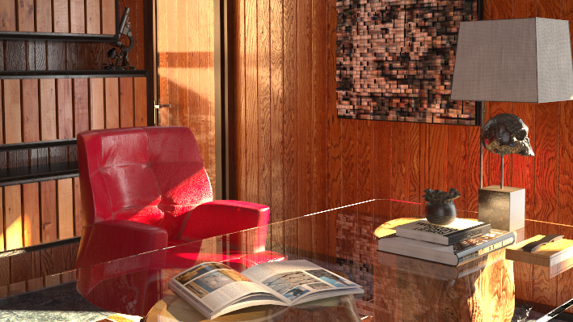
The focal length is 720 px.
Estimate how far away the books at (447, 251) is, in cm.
228.3
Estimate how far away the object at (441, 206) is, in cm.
230.8
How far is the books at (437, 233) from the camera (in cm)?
229.5
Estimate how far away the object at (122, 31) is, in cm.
402.0
